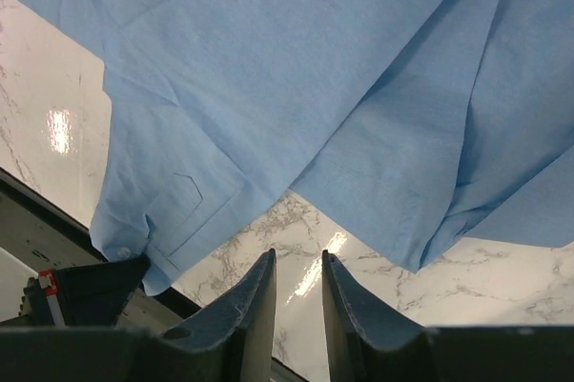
forward gap from the jaw tips along the approach axis to the cloth near 435,113: 71 millimeters
the cloth near 435,113 lateral displacement relative to the gripper: right: 66 millimeters
